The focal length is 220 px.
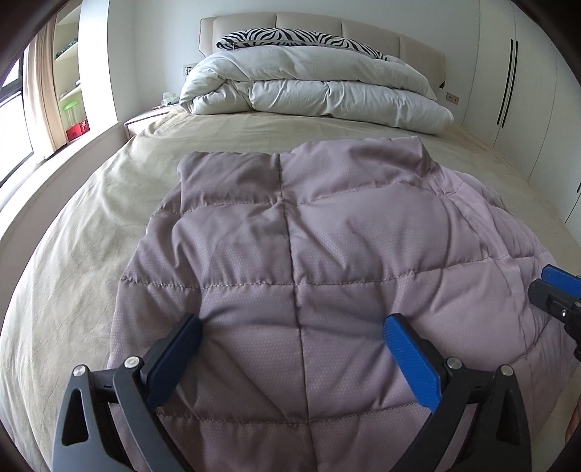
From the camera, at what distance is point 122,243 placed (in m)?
0.200

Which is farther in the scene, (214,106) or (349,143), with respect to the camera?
(214,106)

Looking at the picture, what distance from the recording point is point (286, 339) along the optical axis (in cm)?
10.0

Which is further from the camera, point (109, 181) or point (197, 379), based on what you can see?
point (109, 181)

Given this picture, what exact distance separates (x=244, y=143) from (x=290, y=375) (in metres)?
0.422

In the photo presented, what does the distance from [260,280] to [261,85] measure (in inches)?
27.24

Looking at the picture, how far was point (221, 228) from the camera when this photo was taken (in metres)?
0.138

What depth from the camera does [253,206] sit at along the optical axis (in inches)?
6.09

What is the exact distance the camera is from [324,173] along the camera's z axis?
0.545 ft

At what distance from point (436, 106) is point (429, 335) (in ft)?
2.760

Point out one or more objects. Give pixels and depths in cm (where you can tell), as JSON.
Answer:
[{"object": "zebra pillow", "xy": [290, 36]}, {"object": "low sill", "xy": [54, 163]}, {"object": "beige bed", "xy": [90, 236]}, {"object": "mauve quilted jacket", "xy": [326, 236], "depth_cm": 13.0}, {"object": "folded white duvet", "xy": [319, 90], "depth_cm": 54.8}]

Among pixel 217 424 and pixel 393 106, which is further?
pixel 393 106

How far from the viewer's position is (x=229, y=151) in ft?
1.218

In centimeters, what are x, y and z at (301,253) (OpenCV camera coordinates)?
(0.6, 0.1, 12.5)

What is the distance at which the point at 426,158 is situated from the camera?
0.570 ft

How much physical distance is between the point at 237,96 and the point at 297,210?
2.151 ft

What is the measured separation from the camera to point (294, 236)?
0.439 ft

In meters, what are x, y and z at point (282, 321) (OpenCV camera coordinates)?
(-0.004, 0.034, 0.105)
